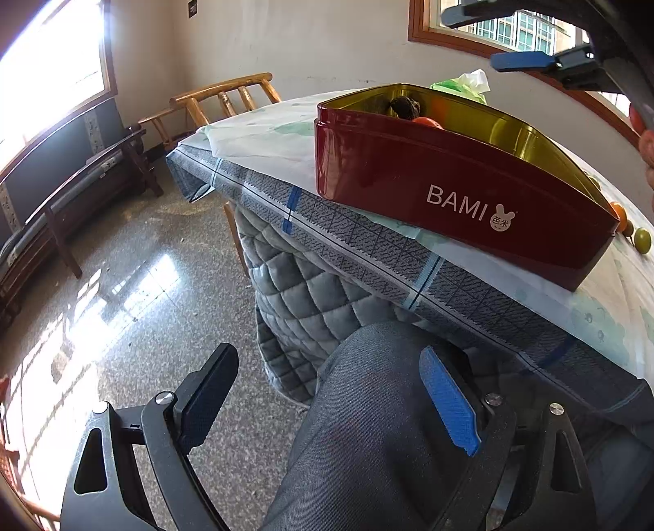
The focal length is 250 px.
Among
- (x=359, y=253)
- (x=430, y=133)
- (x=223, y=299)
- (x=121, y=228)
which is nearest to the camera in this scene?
(x=430, y=133)

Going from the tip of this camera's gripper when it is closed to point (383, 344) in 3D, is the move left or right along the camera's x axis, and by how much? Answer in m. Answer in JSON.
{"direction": "right", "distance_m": 0.035}

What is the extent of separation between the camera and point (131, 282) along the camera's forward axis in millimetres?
893

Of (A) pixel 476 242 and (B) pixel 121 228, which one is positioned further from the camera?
(B) pixel 121 228

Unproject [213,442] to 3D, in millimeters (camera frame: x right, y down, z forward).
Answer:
(-314, 453, 528)

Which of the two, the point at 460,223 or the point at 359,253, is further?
the point at 359,253

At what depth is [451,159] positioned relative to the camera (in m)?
0.087

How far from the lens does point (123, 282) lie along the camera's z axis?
2.917 feet

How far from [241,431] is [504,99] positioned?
147.5cm

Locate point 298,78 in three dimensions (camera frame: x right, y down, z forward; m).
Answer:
(-0.172, -1.147, 1.109)

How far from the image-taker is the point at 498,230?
97 mm

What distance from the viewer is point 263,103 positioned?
1.364 meters

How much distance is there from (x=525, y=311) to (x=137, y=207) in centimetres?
190.7

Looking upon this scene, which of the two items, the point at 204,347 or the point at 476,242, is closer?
the point at 476,242

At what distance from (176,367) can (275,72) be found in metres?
1.633

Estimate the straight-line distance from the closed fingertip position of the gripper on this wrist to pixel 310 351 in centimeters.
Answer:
32.4

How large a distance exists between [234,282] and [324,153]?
0.866 meters

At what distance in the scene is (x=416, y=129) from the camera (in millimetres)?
85

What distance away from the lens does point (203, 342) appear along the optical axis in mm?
735

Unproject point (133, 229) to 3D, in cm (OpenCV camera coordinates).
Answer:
(-115.7, -28.1, 114.5)

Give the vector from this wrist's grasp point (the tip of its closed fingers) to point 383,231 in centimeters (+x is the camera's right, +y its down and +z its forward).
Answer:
(3.2, -6.1, 1.0)

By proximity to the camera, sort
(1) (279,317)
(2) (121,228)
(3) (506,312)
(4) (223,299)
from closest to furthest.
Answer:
(3) (506,312) → (1) (279,317) → (4) (223,299) → (2) (121,228)

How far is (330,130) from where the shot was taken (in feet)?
0.336

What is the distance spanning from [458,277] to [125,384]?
38.69 inches

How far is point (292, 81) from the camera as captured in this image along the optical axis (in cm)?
114.4

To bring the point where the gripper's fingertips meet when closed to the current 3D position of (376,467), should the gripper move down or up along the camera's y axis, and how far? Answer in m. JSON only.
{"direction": "down", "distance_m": 0.047}

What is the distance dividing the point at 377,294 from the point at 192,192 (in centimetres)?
29.7
